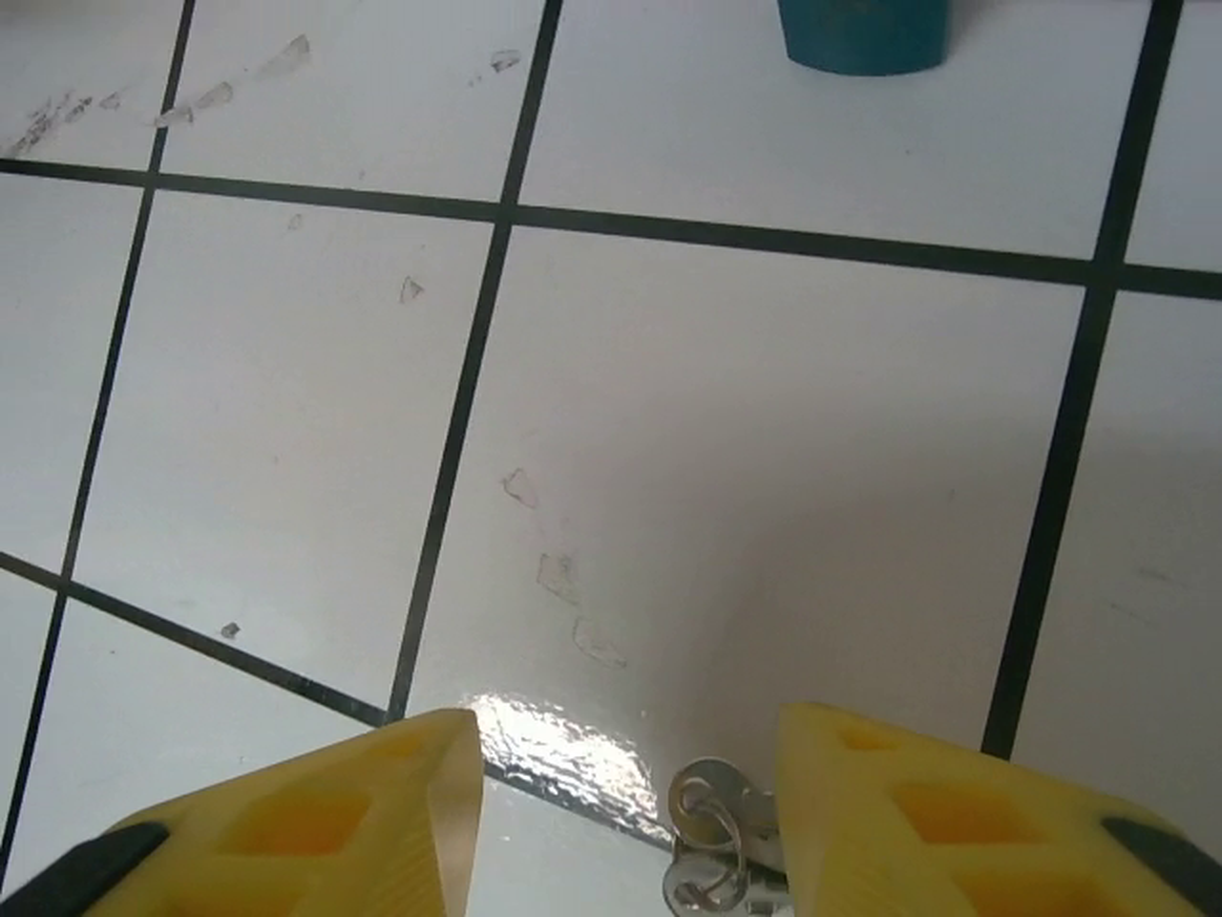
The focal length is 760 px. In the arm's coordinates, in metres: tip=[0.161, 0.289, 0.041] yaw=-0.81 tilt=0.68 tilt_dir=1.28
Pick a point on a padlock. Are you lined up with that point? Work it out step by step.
Padlock: pixel (722, 847)
Where the gripper would land if lowered vertically: (700, 696)
Offset right in the image ≈ 0.003 m
Offset up in the image ≈ -0.023 m
Image right, in the arm's axes = (cos(yaw), sin(yaw)) = (cos(-0.81), sin(-0.81)) = (0.689, -0.724)
Image up, in the arm's axes = (-sin(yaw), cos(yaw)) = (0.724, 0.689)
Move = offset right × image right + offset up × image up = 0.003 × (0.689, -0.724) + (-0.023) × (0.724, 0.689) = (-0.015, -0.018) m
Target = tip + move = (0.161, 0.289) + (-0.015, -0.018) = (0.146, 0.271) m
Length of the move = √((-0.015)² + (-0.018)²) = 0.023 m
Lined up (within 0.02 m)? 0.023 ≥ 0.02, so no
